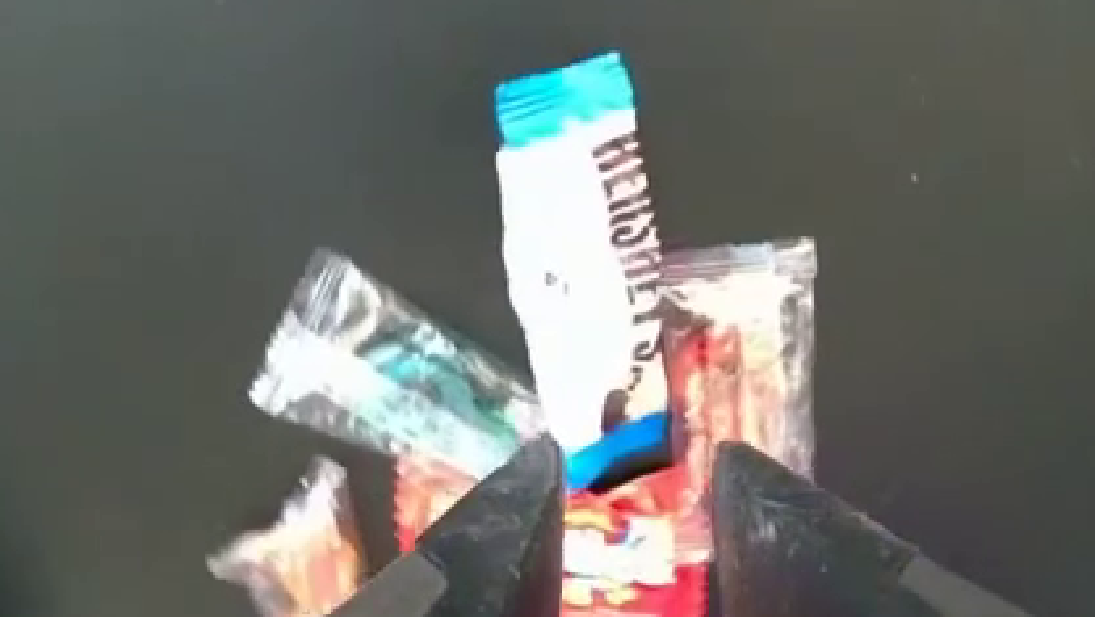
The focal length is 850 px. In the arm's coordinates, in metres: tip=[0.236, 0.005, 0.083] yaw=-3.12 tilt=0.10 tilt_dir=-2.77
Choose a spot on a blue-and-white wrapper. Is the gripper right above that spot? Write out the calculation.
Blue-and-white wrapper: pixel (576, 229)
Spot straight below the gripper: (578, 309)
Gap right in the picture ≈ -0.001 m
Gap up in the picture ≈ 0.018 m
Picture right, in the arm's axes = (cos(yaw), sin(yaw)) = (cos(-3.12), sin(-3.12)) = (-1.000, -0.022)
Picture up, in the arm's axes = (-sin(yaw), cos(yaw)) = (0.022, -1.000)
Move = gap right × picture right + gap up × picture up = -0.001 × (-1.000, -0.022) + 0.018 × (0.022, -1.000) = (0.001, -0.018) m
New position = tip + move = (0.236, 0.005) + (0.001, -0.018) = (0.237, -0.013) m
Distance to move = √(0.001² + (-0.018)²) = 0.018 m
Lined up (within 0.02 m)? 0.018 < 0.02, so yes
